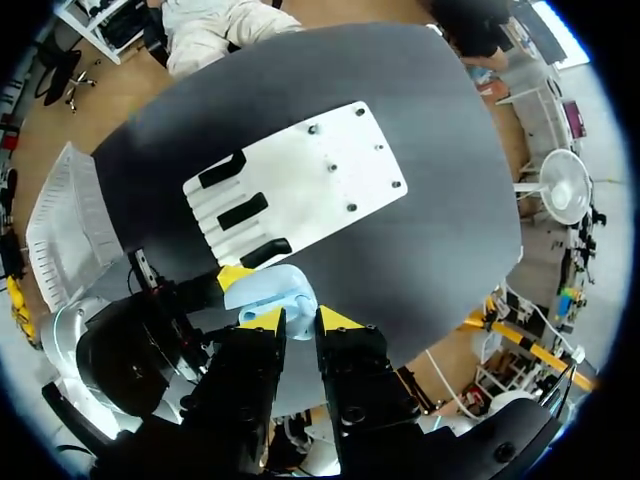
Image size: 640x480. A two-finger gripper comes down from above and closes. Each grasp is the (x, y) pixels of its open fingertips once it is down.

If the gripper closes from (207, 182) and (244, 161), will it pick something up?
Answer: No

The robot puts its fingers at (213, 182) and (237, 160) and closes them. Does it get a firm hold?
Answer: No

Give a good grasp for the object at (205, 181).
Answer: [[219, 158], [232, 185]]

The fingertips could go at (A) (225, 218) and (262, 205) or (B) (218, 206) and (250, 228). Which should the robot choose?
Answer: B

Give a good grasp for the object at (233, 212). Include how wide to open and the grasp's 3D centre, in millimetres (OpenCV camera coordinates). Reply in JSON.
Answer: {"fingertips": [[237, 197], [252, 226]], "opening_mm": 42, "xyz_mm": [-82, -28, 265]}

